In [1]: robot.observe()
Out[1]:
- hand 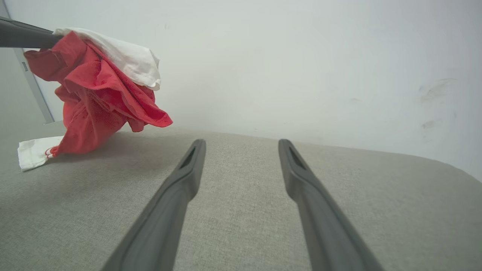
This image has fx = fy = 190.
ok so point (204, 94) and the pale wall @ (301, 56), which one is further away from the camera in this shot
point (204, 94)

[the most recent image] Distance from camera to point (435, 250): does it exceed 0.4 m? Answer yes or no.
no

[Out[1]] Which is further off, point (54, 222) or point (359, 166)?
point (359, 166)

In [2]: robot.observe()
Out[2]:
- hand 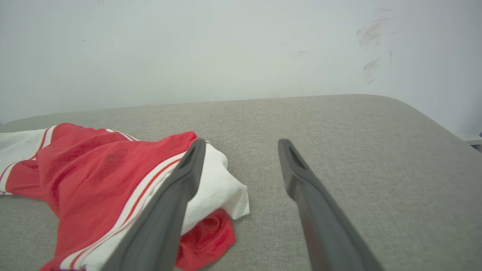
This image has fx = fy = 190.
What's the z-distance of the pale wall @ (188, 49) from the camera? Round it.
0.54 m

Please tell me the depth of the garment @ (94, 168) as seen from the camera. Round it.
0.20 m

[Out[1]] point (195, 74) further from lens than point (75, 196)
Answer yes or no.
yes

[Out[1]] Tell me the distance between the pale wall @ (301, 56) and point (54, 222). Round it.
0.58 m

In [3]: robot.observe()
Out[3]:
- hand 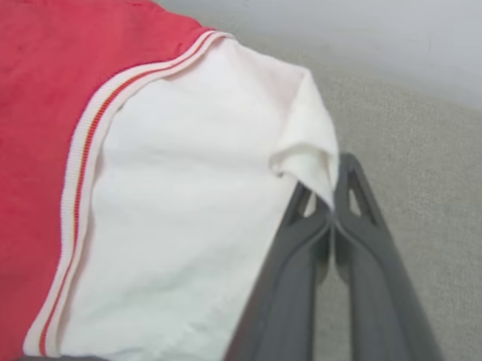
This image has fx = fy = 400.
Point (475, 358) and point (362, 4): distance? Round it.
0.43 m

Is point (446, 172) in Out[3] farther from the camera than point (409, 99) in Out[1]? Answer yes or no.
no

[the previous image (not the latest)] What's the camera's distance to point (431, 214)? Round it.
0.17 m

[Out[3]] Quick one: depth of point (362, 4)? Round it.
0.49 m

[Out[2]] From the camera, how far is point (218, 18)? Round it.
0.49 m

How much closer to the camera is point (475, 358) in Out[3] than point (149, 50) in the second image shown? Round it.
0.29 m

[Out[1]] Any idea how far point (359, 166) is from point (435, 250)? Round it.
0.16 m

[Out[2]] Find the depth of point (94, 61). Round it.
0.57 m

